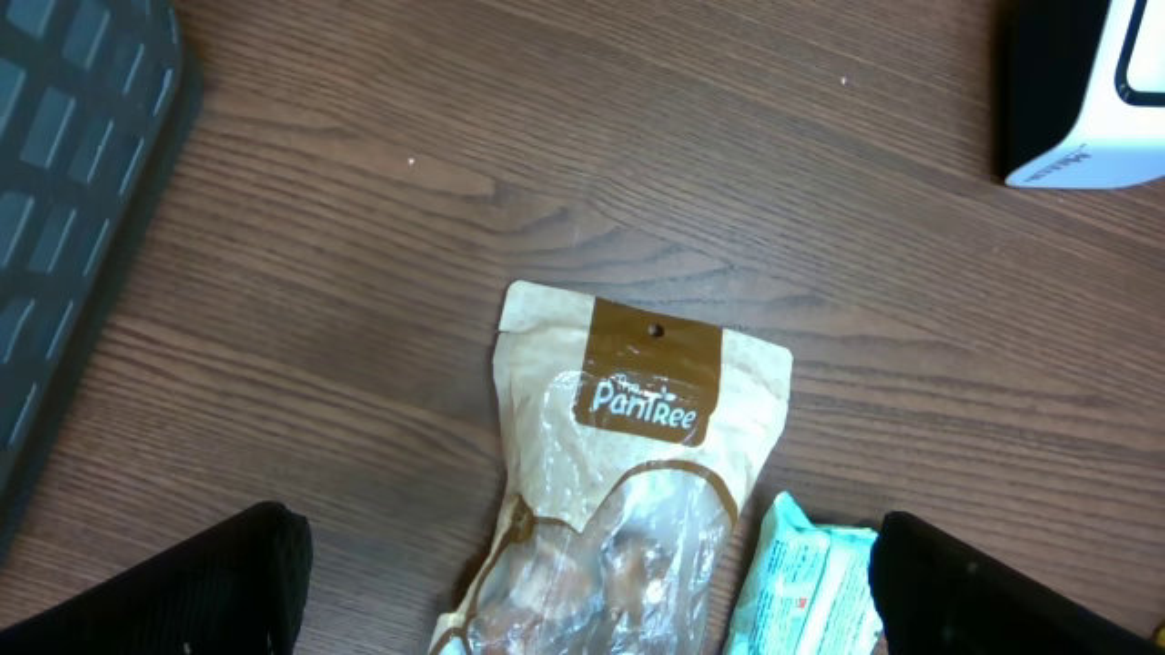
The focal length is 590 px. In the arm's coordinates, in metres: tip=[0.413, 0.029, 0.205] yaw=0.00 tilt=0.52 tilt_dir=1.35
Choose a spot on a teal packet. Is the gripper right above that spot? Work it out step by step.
Teal packet: pixel (807, 615)
Where the gripper would land: (535, 420)
Offset right in the image: about 0.135 m
Offset up in the image: about -0.097 m
Image right, in the arm's axes = (cos(yaw), sin(yaw)) = (cos(0.00), sin(0.00)) = (1.000, 0.000)
Image up, in the arm's axes = (-sin(yaw), cos(yaw)) = (0.000, 1.000)
Move = offset right * image right + offset up * image up = 0.135 * (1.000, 0.000) + (-0.097) * (0.000, 1.000) = (0.135, -0.097) m
New position = tip + move = (0.413, 0.029) + (0.135, -0.097) = (0.548, -0.068) m
Length of the move = sqrt(0.135^2 + (-0.097)^2) = 0.166 m
Lined up (within 0.02 m)? 0.166 >= 0.02, so no
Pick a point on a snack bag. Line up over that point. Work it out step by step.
Snack bag: pixel (645, 393)
Where the gripper would land: (535, 420)
Offset right in the image: about 0.053 m
Offset up in the image: about 0.013 m
Image right, in the arm's axes = (cos(yaw), sin(yaw)) = (cos(0.00), sin(0.00)) = (1.000, 0.000)
Image up, in the arm's axes = (-sin(yaw), cos(yaw)) = (0.000, 1.000)
Move = offset right * image right + offset up * image up = 0.053 * (1.000, 0.000) + 0.013 * (0.000, 1.000) = (0.053, 0.013) m
New position = tip + move = (0.413, 0.029) + (0.053, 0.013) = (0.466, 0.042) m
Length of the move = sqrt(0.053^2 + 0.013^2) = 0.055 m
Lined up before the move (within 0.02 m)? 0.055 >= 0.02, so no
